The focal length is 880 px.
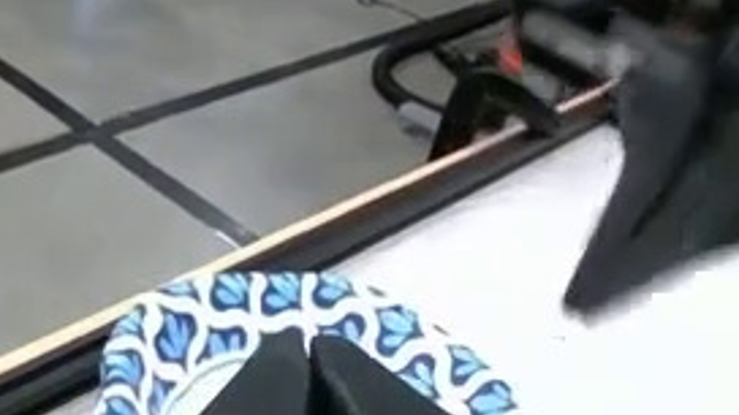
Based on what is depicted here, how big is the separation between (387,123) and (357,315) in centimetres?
217.3

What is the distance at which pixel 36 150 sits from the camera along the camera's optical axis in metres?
2.037

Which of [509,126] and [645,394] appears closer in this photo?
[645,394]

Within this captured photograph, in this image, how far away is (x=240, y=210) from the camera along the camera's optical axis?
202.9 cm

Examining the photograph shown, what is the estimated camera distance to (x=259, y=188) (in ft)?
6.992

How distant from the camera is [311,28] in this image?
305.8cm

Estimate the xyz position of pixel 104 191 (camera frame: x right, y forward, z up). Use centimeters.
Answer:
(-61.1, 195.8, 3.8)

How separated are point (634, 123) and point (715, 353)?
12.59 inches

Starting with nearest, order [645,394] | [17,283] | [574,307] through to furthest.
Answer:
[574,307]
[645,394]
[17,283]

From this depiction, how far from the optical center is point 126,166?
2.069 meters

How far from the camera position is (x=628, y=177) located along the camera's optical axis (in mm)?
303

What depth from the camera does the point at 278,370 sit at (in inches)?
3.70

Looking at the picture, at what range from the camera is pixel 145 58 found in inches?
101.87

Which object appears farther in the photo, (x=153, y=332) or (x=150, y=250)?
(x=150, y=250)

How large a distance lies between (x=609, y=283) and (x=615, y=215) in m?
0.022

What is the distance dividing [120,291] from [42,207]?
329 mm

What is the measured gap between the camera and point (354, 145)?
2.420 meters

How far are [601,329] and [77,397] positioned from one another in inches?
12.80

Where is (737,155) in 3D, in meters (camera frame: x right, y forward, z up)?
(0.111, 0.292, 0.016)

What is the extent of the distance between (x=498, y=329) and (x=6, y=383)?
0.948 feet

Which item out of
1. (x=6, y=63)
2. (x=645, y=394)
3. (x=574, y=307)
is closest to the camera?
(x=574, y=307)

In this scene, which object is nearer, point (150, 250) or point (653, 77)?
point (653, 77)

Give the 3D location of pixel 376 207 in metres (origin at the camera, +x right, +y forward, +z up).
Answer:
(0.002, 0.597, 0.000)
